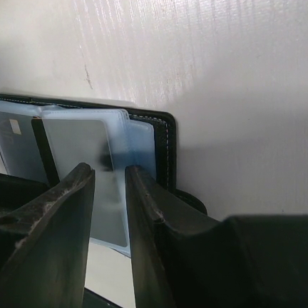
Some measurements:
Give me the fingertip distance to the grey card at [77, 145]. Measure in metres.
0.028 m.

